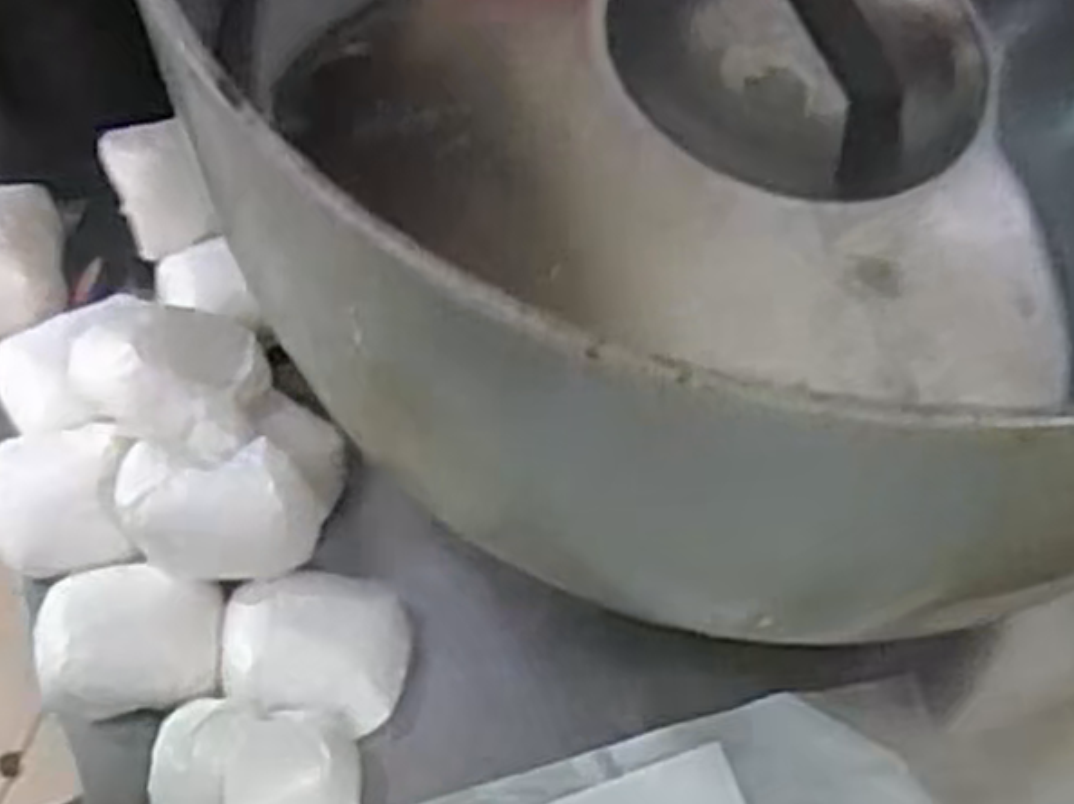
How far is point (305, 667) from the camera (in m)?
0.61
